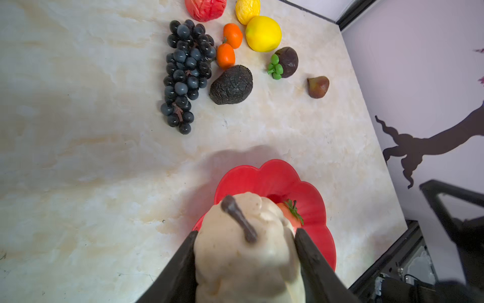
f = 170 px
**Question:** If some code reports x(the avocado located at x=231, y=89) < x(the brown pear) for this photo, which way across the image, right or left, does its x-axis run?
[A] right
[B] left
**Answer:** A

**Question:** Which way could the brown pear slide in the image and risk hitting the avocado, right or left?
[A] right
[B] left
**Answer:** B

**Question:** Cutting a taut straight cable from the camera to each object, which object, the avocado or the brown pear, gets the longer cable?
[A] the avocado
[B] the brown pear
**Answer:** B

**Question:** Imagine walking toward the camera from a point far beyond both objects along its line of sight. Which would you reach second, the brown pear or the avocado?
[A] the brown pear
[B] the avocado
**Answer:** B

